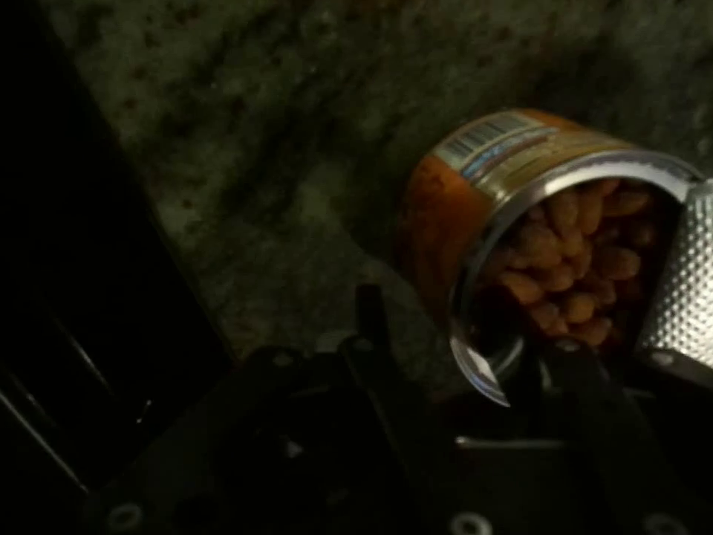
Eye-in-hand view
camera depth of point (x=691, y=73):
20.7 centimeters
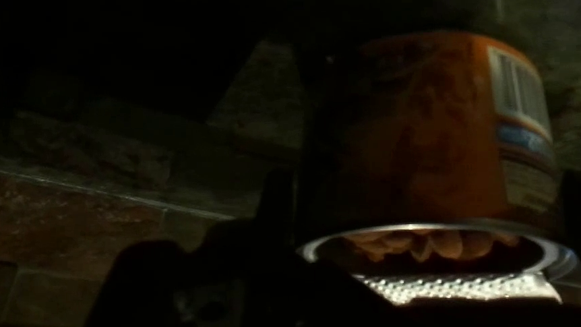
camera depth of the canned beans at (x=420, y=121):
12.4 centimeters
